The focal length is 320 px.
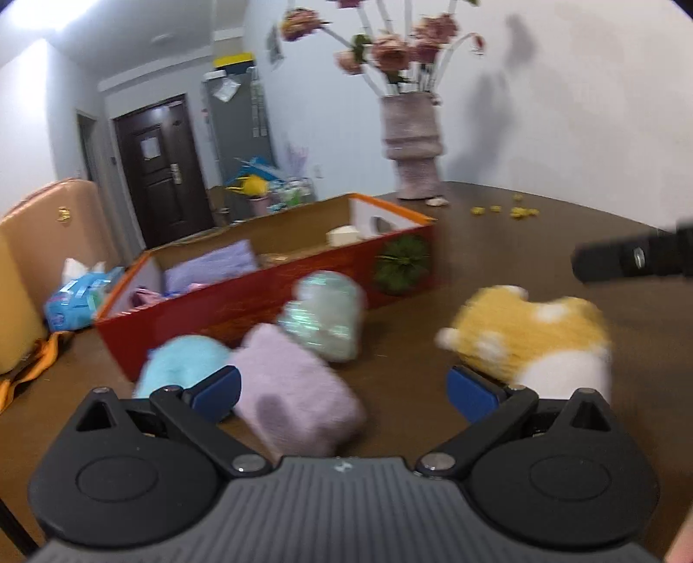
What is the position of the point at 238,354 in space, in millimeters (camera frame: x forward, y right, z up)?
(202, -70, -42)

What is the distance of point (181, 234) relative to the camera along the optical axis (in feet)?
13.78

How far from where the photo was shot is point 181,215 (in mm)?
4115

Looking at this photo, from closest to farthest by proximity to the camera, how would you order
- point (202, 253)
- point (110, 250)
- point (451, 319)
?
point (451, 319) < point (202, 253) < point (110, 250)

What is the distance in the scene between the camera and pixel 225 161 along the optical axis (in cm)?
266.7

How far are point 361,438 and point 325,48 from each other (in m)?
1.63

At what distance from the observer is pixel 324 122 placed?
155.2 cm

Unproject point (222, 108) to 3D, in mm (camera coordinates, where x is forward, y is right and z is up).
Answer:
(2463, -1122, 1645)

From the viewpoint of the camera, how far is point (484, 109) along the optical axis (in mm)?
635

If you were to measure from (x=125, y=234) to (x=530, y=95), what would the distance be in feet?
14.08

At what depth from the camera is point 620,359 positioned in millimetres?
169

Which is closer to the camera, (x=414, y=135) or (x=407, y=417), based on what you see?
(x=407, y=417)

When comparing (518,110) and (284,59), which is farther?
(284,59)

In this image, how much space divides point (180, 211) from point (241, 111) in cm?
214.4

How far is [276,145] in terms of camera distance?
2.65 m

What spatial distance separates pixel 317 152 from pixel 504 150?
1.36 m

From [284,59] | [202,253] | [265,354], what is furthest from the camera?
[284,59]

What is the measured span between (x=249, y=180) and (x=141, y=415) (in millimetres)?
2706

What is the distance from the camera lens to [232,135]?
102.38 inches

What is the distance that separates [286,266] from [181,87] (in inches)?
187.19

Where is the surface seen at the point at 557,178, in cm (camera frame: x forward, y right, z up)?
(53.7, 43.9, 23.1)

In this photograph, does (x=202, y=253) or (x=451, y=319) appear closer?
(x=451, y=319)

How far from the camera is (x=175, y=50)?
2.85 metres
